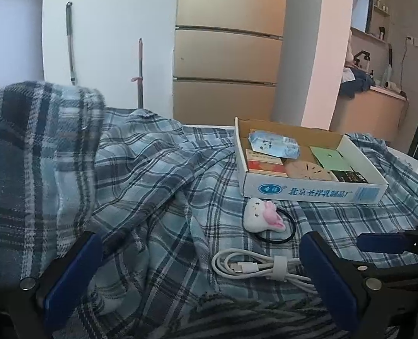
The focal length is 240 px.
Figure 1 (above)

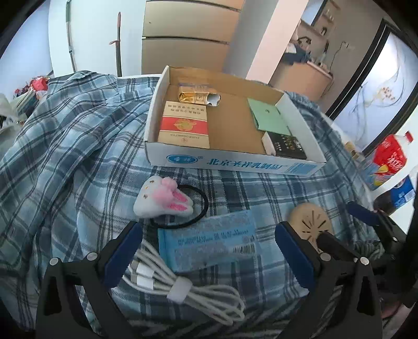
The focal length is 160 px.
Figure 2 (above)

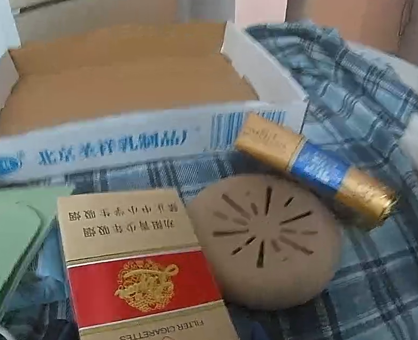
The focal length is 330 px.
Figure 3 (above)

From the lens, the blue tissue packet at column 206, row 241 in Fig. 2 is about 11.6 cm away.
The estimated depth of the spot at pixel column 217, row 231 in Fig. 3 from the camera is 15.3 cm.
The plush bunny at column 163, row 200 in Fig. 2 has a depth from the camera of 12.6 cm.
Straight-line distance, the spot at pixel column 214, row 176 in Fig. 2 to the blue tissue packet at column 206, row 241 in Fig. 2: 8.3 cm.
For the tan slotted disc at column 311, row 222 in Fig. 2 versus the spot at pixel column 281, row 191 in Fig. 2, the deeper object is the spot at pixel column 281, row 191 in Fig. 2.
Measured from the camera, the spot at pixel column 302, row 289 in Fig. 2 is 12.7 cm away.
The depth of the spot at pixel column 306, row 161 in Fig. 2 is 18.1 cm.
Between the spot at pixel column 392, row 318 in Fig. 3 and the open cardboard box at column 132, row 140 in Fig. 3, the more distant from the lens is the open cardboard box at column 132, row 140 in Fig. 3.
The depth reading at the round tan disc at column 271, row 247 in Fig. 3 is 14.9 cm.
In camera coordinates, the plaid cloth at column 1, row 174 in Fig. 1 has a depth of 7.0 cm.
